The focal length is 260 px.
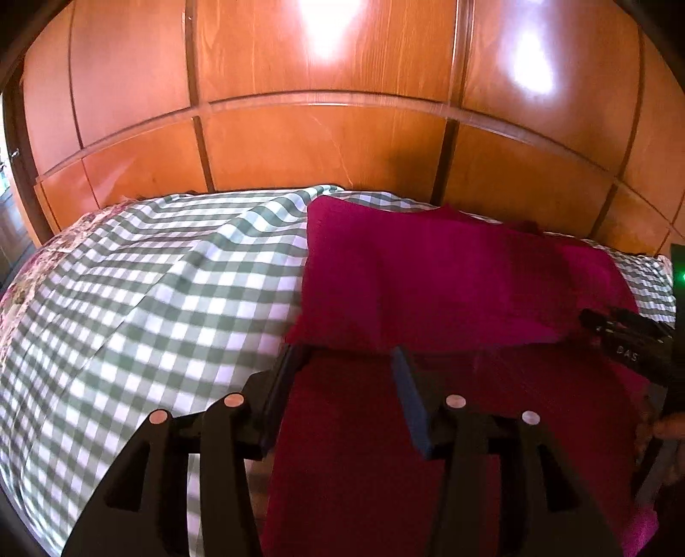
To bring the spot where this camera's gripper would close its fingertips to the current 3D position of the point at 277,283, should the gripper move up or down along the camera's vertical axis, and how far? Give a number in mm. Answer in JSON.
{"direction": "up", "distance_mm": 39}

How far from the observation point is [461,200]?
0.41 m

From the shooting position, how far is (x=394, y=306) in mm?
183

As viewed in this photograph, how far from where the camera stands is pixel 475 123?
0.31 metres

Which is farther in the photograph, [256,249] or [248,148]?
[248,148]

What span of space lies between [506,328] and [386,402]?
109 millimetres

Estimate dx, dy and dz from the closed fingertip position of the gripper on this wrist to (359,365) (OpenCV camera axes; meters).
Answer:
(0.010, 0.011, 0.024)

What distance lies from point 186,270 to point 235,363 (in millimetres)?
111

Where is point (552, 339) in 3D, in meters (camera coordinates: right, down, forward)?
(0.168, 0.040, 0.162)

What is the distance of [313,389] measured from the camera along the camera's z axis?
142 millimetres

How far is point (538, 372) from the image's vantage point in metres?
0.14

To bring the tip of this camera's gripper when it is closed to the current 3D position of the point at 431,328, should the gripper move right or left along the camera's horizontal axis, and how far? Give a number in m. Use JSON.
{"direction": "right", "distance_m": 0.060}

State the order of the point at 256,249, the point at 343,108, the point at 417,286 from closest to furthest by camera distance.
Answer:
the point at 417,286
the point at 256,249
the point at 343,108

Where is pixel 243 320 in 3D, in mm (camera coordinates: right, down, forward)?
(-73, 24, 185)

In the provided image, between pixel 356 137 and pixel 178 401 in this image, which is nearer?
pixel 178 401

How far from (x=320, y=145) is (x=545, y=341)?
15.48 inches

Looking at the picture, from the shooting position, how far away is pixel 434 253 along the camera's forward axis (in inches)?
8.49

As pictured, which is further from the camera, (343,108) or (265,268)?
(343,108)

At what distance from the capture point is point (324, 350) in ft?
0.53

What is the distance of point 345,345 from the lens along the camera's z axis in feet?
0.53

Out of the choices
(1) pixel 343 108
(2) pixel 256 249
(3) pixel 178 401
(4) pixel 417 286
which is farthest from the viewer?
(1) pixel 343 108

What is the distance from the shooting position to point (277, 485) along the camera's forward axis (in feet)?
0.34

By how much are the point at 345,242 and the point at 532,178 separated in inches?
15.49

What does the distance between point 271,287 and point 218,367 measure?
0.258 ft

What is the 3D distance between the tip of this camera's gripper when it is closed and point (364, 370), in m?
0.03

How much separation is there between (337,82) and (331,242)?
0.27 m

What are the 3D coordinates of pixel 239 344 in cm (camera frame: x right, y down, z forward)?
(-7.2, 3.8, 17.1)
